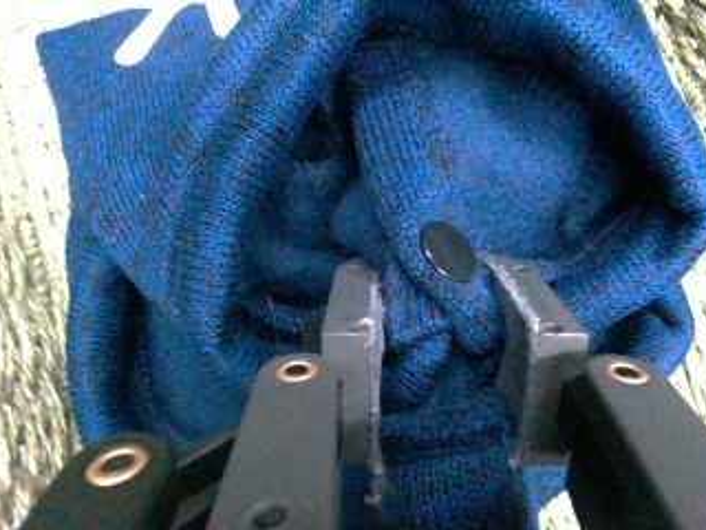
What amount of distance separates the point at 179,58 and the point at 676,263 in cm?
11.4

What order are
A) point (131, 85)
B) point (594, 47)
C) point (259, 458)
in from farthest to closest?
point (131, 85), point (594, 47), point (259, 458)

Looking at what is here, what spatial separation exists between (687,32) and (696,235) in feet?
0.542

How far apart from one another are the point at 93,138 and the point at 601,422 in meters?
0.109

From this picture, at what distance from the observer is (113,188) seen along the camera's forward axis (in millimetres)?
98

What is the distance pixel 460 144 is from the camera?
0.091 m

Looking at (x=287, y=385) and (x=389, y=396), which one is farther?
(x=389, y=396)

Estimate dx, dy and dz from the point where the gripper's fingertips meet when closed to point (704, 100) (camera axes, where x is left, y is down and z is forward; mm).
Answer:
(-129, -77, 76)

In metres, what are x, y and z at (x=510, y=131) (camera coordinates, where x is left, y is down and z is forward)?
(-0.031, -0.026, 0.093)

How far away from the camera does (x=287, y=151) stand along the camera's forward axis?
0.282 ft

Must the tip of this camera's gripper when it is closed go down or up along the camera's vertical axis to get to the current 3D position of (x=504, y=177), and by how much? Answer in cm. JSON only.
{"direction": "up", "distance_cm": 2.5}

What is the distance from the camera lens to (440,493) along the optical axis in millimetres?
82

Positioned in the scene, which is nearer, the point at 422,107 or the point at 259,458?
the point at 259,458

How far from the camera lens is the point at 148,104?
0.105 m

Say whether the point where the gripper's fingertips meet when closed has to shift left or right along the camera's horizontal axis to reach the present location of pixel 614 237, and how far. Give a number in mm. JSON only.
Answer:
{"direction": "right", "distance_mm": 34}

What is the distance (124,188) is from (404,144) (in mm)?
56

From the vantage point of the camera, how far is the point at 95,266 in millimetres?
105

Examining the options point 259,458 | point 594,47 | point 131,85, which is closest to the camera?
point 259,458

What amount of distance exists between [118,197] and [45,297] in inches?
4.28

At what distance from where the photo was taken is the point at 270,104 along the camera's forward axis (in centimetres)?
8.2

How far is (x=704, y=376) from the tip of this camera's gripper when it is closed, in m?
0.128

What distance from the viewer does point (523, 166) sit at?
93 mm

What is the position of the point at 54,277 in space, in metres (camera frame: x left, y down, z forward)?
(0.108, 0.004, 0.183)

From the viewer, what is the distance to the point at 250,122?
83 millimetres

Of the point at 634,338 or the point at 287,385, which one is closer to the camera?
the point at 287,385

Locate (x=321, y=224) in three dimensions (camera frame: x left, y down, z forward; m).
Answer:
(0.006, -0.008, 0.099)

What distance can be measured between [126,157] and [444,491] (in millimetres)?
88
